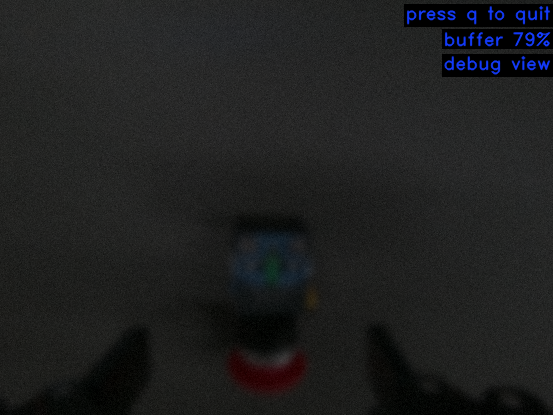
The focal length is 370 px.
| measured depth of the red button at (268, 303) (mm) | 157 |
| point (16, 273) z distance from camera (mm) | 177 |
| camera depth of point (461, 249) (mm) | 193 |
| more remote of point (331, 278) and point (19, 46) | point (331, 278) |
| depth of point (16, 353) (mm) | 189 |
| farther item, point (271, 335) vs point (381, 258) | point (381, 258) |
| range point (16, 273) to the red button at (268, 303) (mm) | 122 |
